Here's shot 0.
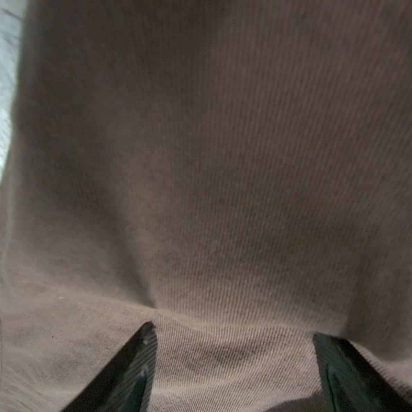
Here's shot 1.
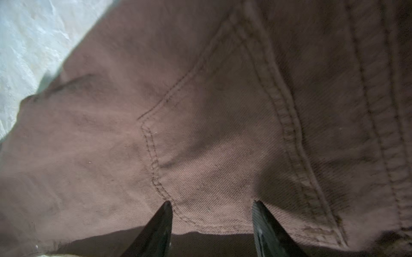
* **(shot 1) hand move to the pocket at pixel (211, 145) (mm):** right: 2, up: 30 and forward: 25
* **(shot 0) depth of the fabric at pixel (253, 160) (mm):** 74
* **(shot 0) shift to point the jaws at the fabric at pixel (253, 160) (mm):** right: 7 and up: 66
